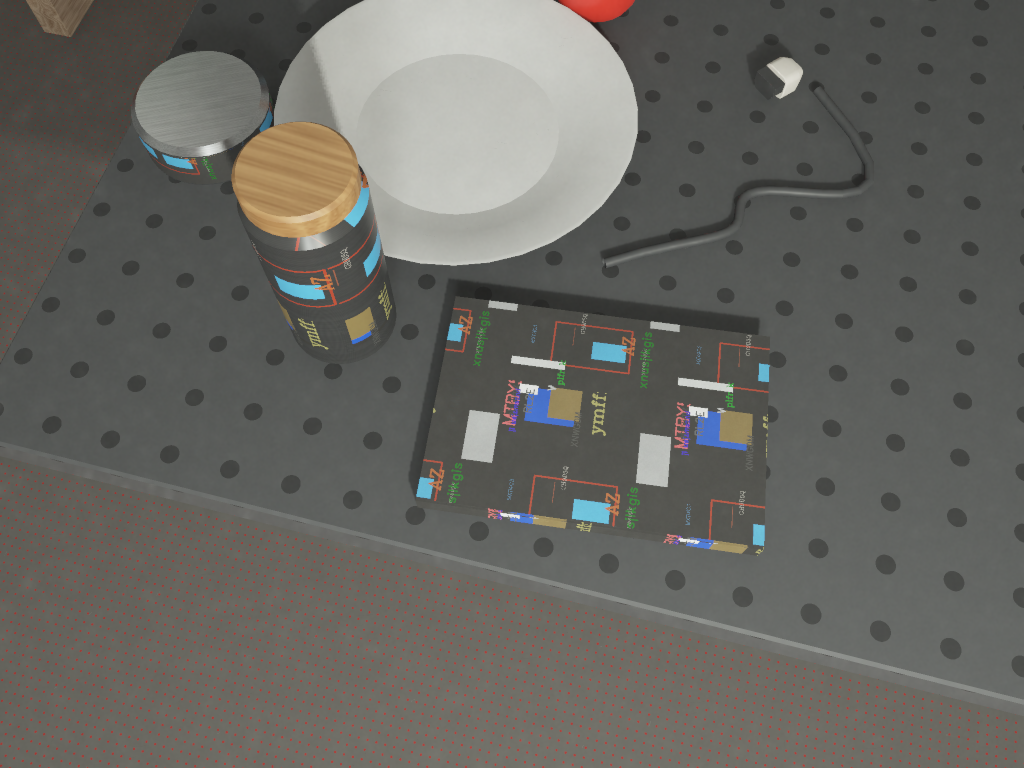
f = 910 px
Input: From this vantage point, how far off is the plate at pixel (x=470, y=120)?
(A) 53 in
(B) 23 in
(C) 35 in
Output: (B)
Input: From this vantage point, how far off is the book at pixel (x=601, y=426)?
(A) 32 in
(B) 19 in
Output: (B)
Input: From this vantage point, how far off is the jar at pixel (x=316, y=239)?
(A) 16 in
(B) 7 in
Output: (A)
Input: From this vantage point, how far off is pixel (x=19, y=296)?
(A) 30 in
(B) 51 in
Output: (B)
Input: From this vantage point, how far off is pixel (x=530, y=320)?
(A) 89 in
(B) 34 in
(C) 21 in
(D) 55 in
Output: (C)
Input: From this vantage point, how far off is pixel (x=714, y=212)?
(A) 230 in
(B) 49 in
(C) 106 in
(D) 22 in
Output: (D)
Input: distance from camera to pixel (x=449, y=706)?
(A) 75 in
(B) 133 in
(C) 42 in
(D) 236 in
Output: (C)
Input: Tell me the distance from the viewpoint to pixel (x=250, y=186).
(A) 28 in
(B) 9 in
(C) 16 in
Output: (C)
